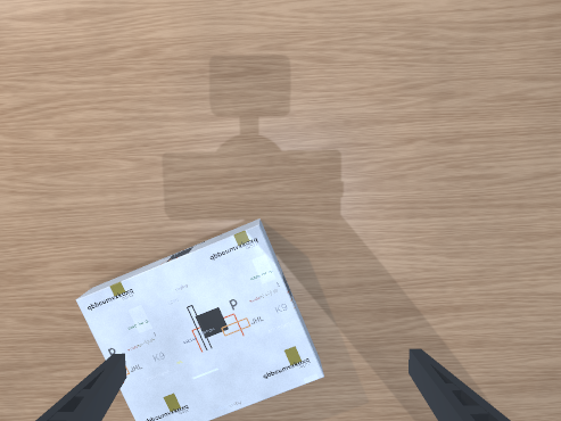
Input: Find the distance between the point at (318, 352) and the camera. Give it in millimetres. Return JSON.
Output: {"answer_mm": 331}
Input: Find the distance between the box at (203, 331) and the camera. Give it in millimetres. Return JSON.
Output: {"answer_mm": 294}
Input: Find the distance between the point at (407, 151) and the camera. Give it in millimetres. Return JSON.
Output: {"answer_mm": 304}
Input: Find the distance between the point at (154, 115) and the camera. Give it in millimetres. Return JSON.
Output: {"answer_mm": 292}
Input: Find the distance between the point at (557, 356) and the camera. Give it in millimetres. Return JSON.
Output: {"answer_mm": 338}
Input: Find the distance between the point at (120, 191) and the camera. Give it in millimetres. Return JSON.
Output: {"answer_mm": 301}
Input: If I'm looking through this camera, how far away is the point at (402, 199)? Give it in millimetres. Return JSON.
Output: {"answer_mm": 311}
Input: Let me know the depth of the point at (23, 389). Give it in millimetres. Return JSON.
Output: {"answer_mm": 327}
